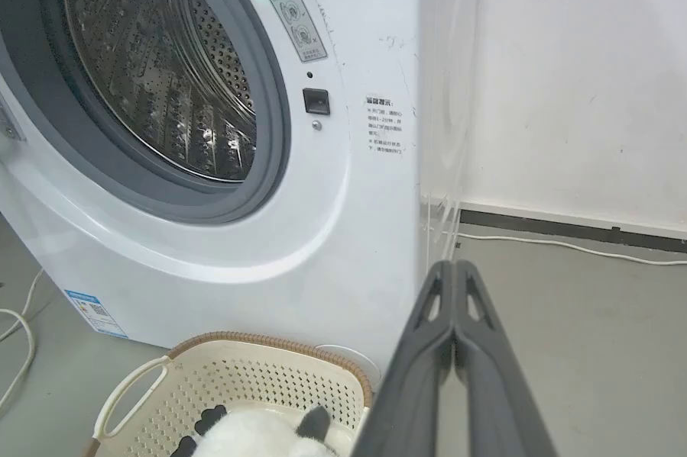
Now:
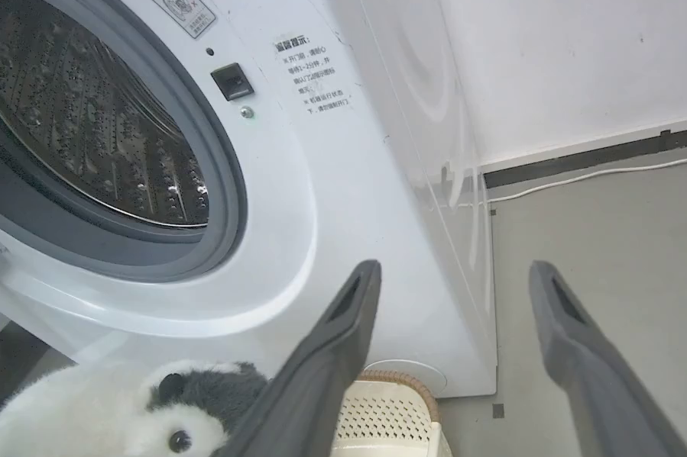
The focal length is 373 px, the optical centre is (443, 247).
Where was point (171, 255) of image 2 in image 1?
[181, 197]
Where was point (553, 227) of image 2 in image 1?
[504, 275]
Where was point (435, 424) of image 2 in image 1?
[368, 409]
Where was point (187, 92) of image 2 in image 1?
[274, 89]
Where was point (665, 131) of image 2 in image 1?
[615, 227]
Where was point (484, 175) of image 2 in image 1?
[461, 211]
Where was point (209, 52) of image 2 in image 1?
[309, 75]
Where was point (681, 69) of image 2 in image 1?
[644, 184]
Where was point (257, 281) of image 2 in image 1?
[254, 246]
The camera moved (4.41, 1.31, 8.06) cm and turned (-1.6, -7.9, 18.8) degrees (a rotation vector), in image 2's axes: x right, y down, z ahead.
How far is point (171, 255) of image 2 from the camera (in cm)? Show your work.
Match in image 1: (181, 197)
Lens distortion: small
Corrected for the turn = (181, 197) rotated by (1.6, 7.9, -18.8) degrees = (247, 263)
Parallax in x = 247 - 171 = 76 px
Pixels from centre = 247 - 443 = -196 px
Depth = (focal length · move right - pixels from centre · move ahead) / parallax = (373 · 4.41 - (-196) · 8.06) / 76 = (1644.93 - (-1579.76)) / 76 = 3224.69 / 76 = 42.4 cm
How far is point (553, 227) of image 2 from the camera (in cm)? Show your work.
Match in image 1: (504, 275)
Lens distortion: small
Corrected for the turn = (504, 275) rotated by (1.6, 7.9, -18.8) degrees = (562, 235)
Parallax in x = 562 - 553 = 9 px, too small to triangulate
Depth ≈ 75.2 cm
